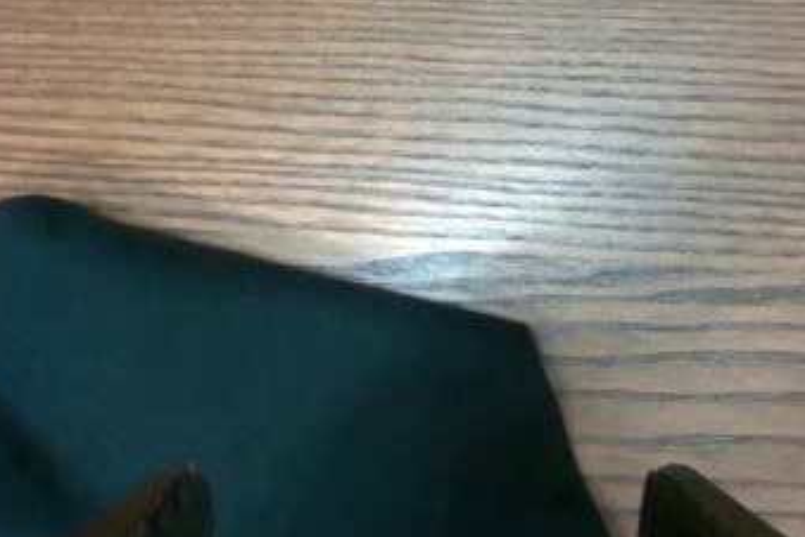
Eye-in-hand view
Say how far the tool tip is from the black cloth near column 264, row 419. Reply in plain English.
About 0.118 m straight-line.
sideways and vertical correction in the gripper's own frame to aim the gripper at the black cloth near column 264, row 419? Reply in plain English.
You'd move 0.042 m left and 0.061 m down.
